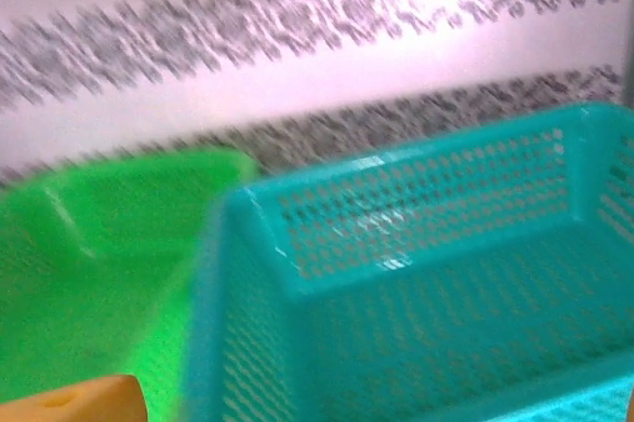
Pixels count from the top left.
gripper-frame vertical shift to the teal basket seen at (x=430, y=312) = down by 0.17m
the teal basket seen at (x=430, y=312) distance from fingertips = 0.30m
